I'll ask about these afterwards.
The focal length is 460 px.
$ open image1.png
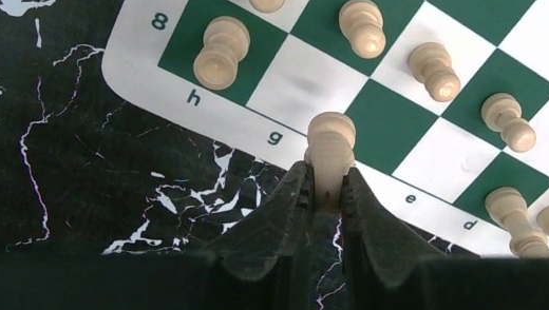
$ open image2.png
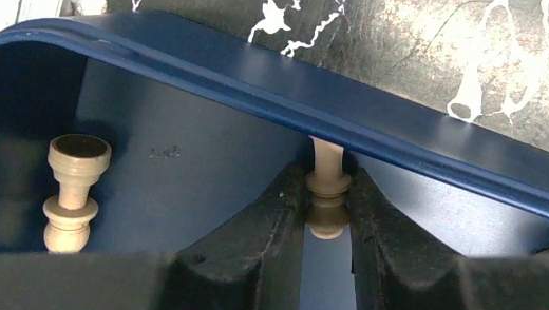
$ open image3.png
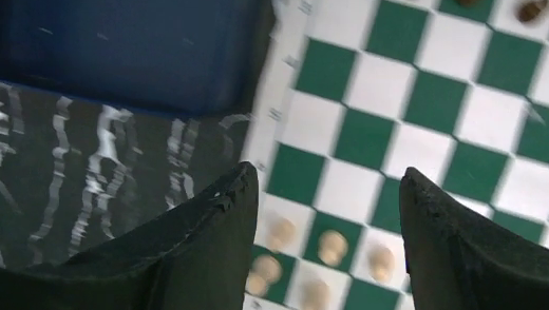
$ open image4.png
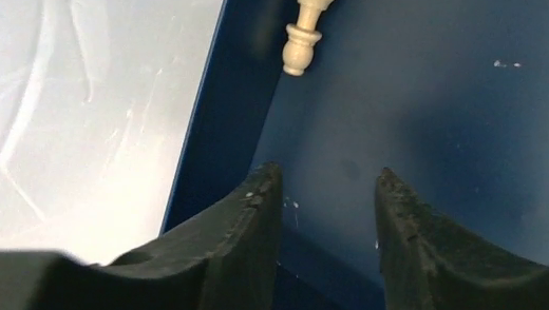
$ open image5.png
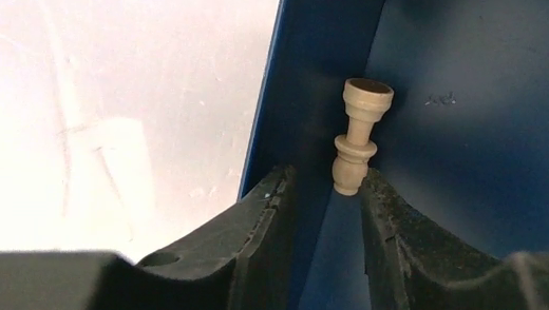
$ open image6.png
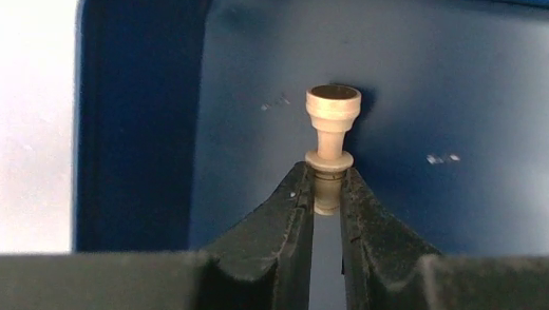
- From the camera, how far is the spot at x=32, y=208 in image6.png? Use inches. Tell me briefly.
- 7.0 in, roughly.
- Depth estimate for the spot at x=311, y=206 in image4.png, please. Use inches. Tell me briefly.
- Roughly 8.6 in from the viewpoint.
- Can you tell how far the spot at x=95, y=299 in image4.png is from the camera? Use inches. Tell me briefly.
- 1.7 in or so.
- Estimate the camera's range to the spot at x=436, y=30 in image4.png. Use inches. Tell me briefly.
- 6.7 in or so.
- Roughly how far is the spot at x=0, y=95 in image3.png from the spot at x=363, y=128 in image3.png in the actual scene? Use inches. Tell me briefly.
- Around 10.7 in.
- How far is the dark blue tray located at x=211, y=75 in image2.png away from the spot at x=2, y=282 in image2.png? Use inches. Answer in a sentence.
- It's about 2.5 in.
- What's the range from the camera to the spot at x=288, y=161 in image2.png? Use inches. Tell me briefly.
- Approximately 6.0 in.
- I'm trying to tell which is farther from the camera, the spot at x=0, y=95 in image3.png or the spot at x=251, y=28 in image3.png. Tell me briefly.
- the spot at x=0, y=95 in image3.png
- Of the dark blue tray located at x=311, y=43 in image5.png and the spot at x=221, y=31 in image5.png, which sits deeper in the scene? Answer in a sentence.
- The spot at x=221, y=31 in image5.png is the farther one.
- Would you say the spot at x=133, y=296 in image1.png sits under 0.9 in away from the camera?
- nope
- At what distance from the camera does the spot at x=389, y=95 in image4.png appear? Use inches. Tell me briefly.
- Close to 7.4 in.
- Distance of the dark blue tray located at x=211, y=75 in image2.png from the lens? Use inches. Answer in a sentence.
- I'd estimate 3.7 in.
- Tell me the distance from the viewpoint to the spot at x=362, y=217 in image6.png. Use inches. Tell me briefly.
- Somewhere near 3.8 in.
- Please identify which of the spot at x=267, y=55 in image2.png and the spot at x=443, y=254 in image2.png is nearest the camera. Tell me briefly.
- Going with the spot at x=443, y=254 in image2.png.
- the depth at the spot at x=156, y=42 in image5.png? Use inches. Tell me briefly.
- 5.8 in, roughly.
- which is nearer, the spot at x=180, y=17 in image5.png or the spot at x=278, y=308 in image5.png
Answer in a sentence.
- It looks like the spot at x=278, y=308 in image5.png is nearer.
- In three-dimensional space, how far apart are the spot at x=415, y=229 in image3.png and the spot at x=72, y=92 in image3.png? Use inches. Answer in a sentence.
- The distance is about 10.9 in.
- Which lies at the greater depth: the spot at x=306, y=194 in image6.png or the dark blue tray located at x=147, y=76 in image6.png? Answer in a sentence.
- The dark blue tray located at x=147, y=76 in image6.png, it's more distant.
